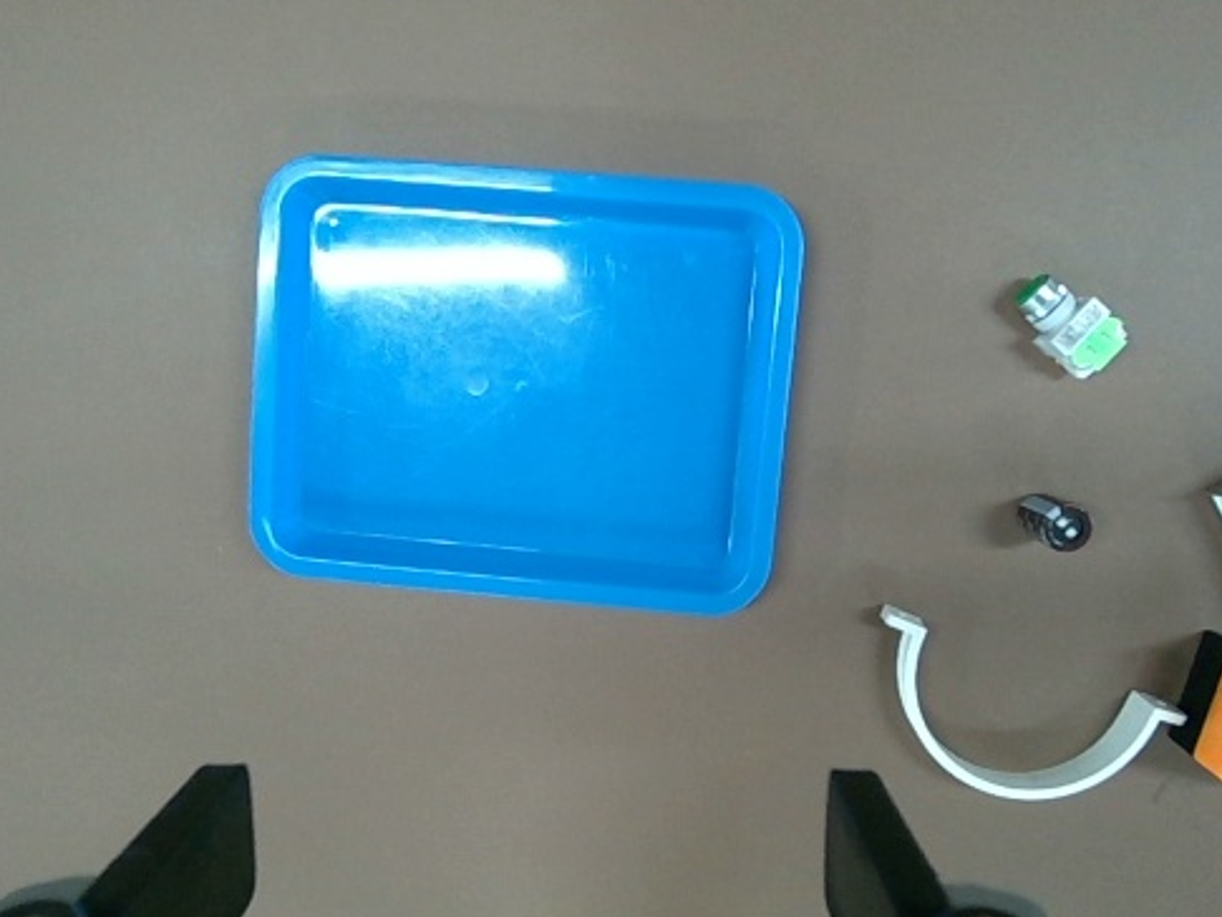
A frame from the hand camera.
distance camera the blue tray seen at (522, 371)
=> 628 millimeters
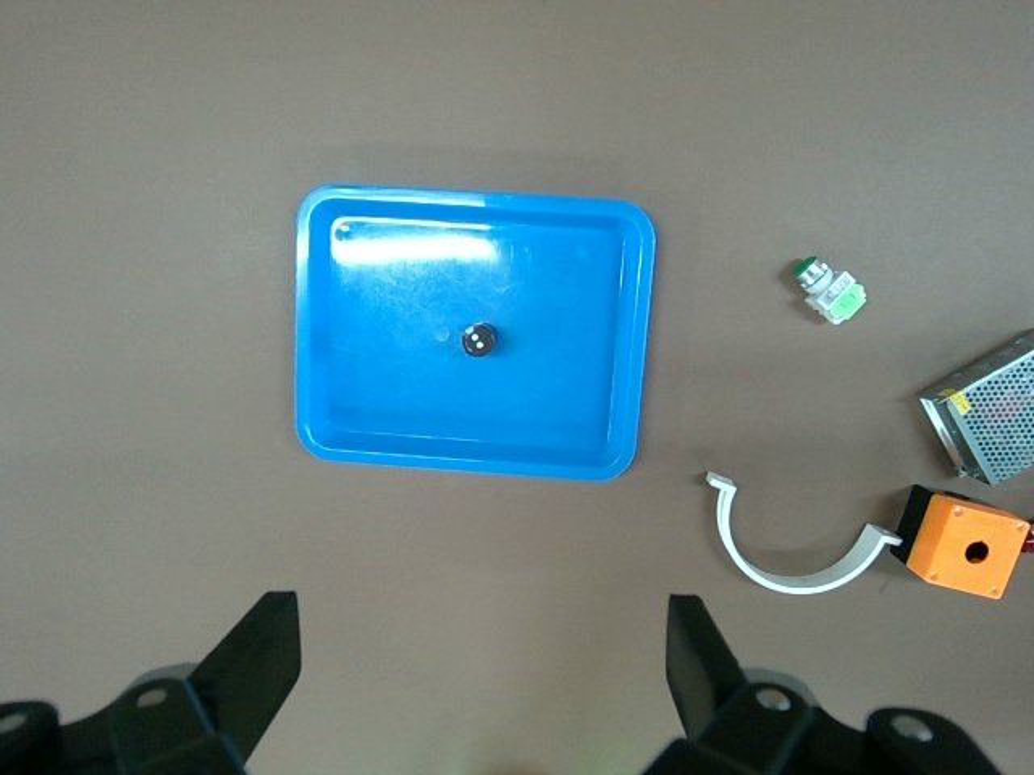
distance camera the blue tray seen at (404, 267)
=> 609 millimeters
